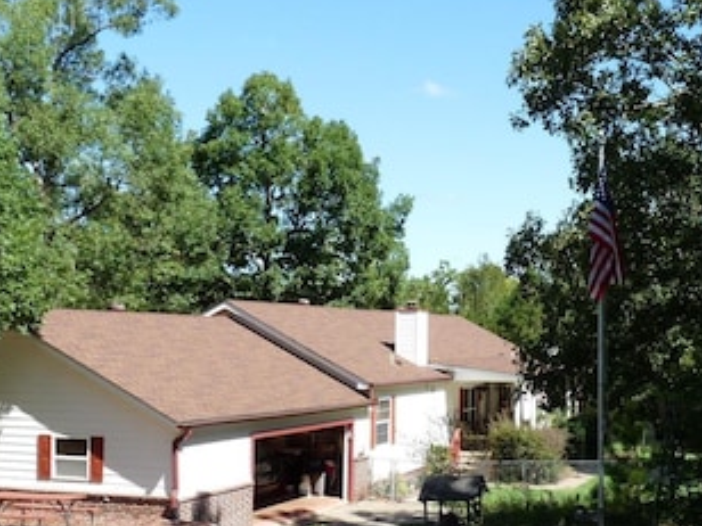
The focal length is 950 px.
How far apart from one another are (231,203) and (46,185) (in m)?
11.6

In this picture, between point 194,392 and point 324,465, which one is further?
point 324,465

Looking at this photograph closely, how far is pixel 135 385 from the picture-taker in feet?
70.8

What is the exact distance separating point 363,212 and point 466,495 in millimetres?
31198

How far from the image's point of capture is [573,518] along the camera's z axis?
19.7 metres

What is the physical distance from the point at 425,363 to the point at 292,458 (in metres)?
7.86

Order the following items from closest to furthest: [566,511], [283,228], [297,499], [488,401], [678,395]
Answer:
[678,395] → [566,511] → [297,499] → [488,401] → [283,228]

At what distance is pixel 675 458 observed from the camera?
13.6 m

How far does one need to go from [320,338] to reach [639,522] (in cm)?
1533

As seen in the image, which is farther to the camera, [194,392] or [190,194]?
[190,194]

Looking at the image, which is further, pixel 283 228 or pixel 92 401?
pixel 283 228

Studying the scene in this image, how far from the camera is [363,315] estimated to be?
38452 millimetres

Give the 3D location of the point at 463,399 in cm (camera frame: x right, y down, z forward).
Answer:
(464, 562, 3835)

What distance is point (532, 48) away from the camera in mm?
16705

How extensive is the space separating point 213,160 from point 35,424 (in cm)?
2856

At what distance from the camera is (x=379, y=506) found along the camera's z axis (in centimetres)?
2582

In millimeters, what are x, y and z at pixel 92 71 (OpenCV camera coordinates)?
(-10600, -7872, 41707)

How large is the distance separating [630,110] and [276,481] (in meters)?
15.8

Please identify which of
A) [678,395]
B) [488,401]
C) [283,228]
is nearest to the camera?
[678,395]

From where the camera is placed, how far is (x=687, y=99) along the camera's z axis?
14944 mm

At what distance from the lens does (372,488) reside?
2772 cm

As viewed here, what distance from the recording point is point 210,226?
45.0 m

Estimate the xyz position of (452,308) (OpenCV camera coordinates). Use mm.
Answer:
(7849, 3530, 72458)
